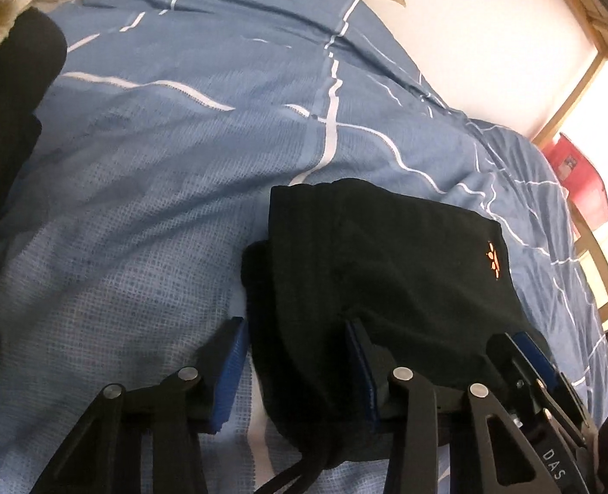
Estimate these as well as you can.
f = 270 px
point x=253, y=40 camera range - 29.6 cm
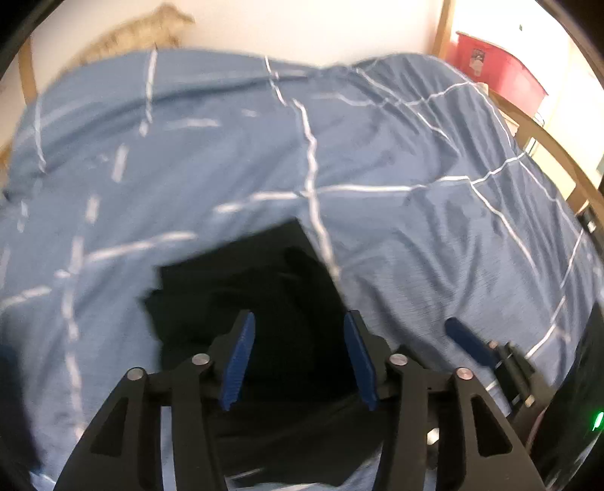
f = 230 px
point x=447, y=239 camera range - 25.6 cm
